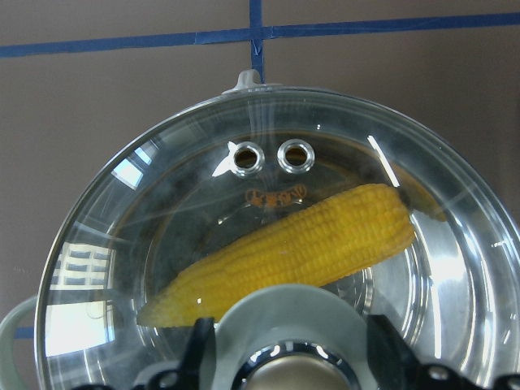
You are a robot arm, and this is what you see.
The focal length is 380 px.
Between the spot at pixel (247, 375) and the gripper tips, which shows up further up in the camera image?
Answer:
The gripper tips are further up in the camera image.
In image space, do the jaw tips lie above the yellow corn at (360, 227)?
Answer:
No.
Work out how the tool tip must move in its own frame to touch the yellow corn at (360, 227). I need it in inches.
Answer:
Looks like 1.8 inches right, 1.4 inches up and 2.4 inches forward.
